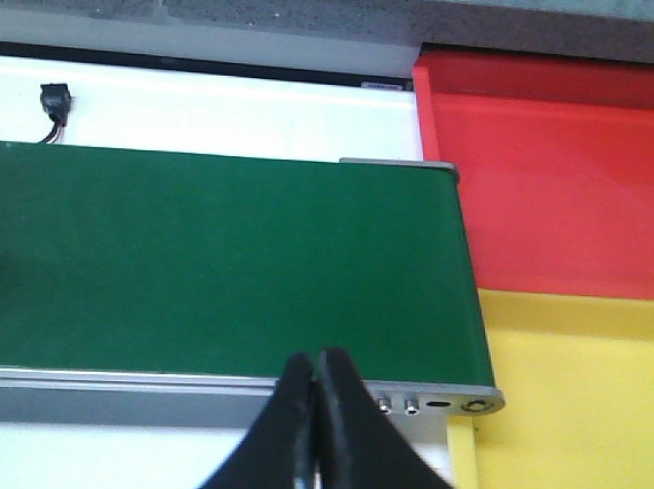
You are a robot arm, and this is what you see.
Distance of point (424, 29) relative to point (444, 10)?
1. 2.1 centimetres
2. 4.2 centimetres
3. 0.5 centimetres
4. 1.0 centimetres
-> 1. 2.1 centimetres
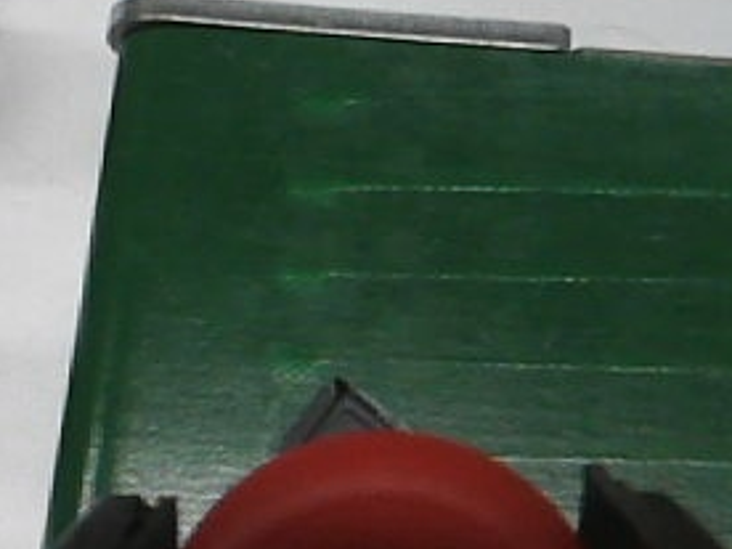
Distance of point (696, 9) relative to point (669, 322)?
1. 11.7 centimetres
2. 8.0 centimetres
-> 1. 11.7 centimetres
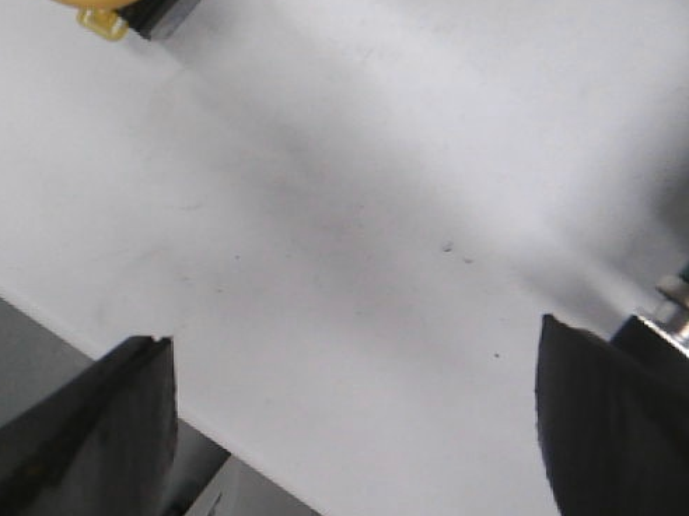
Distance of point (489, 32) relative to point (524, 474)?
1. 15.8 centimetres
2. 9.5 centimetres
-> 1. 15.8 centimetres
